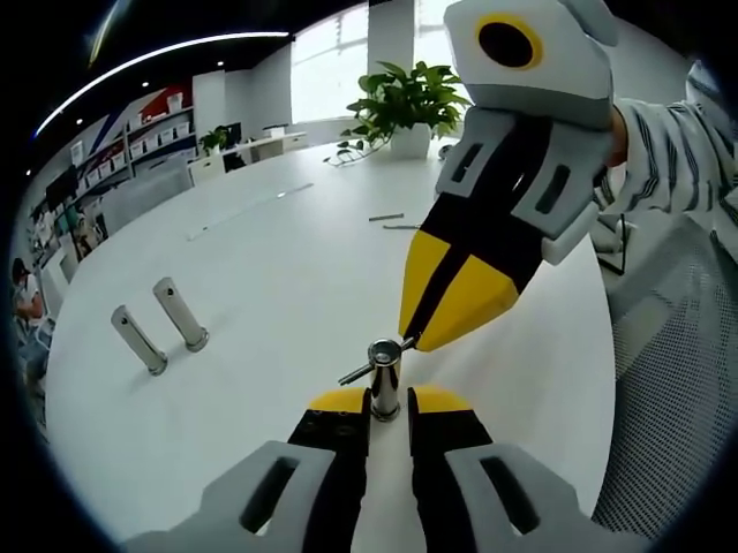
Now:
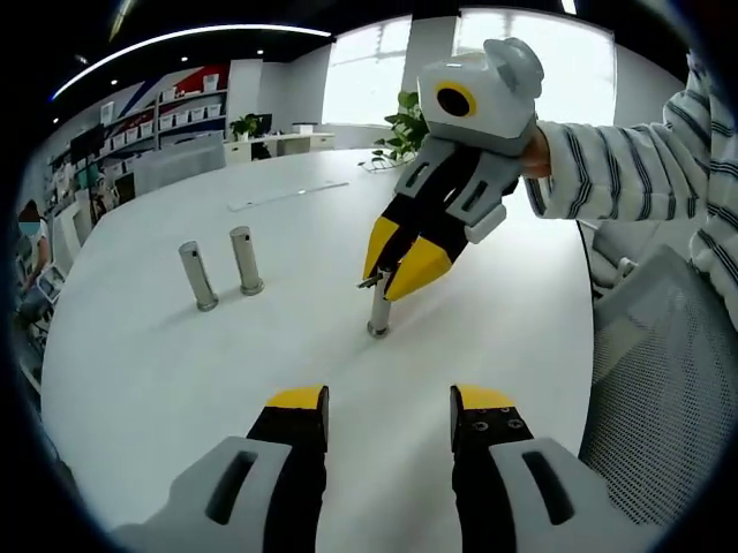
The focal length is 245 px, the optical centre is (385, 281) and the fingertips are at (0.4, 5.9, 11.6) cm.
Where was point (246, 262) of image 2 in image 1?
[179, 316]
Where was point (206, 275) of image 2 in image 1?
[146, 338]
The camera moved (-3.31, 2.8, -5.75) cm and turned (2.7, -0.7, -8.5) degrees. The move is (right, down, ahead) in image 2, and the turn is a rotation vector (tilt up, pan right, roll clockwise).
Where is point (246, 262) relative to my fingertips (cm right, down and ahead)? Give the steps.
Same point in image 1: (179, 316)
Lens distortion: too large to triangulate
Depth by eye ≈ 19.6 cm
Right of the camera ≈ -12.6 cm
Down from the camera ≈ -1.7 cm
From the fingertips = (right, down, depth) − fingertips = (-12.6, -1.7, 19.6) − (0.4, 5.9, 11.6) = (-13.0, -7.6, 8.0) cm
Is that point where the fingertips would close? no
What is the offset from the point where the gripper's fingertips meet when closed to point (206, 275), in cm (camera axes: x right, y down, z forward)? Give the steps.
Same point in image 1: (146, 338)
Lens distortion: too large to triangulate
Depth by eye ≈ 18.1 cm
Right of the camera ≈ -16.5 cm
Down from the camera ≈ -0.5 cm
From the fingertips = (right, down, depth) − fingertips = (-16.5, -0.5, 18.1) − (0.4, 5.9, 11.6) = (-16.9, -6.4, 6.5) cm
Is that point where the fingertips would close? no
